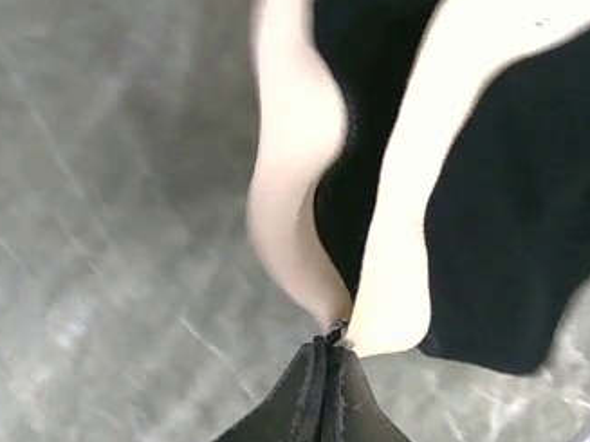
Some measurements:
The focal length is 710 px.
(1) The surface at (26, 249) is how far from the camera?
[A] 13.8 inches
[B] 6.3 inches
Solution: [B]
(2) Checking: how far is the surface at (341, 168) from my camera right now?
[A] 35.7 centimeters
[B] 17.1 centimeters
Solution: [B]
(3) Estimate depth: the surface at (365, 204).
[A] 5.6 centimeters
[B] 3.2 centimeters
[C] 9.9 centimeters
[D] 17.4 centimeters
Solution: [D]
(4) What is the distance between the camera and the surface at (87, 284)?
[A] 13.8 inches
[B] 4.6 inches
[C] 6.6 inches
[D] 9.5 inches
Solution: [C]
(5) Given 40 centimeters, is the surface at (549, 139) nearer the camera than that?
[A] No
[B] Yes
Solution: [B]
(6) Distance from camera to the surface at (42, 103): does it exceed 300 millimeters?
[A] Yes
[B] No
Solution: [B]
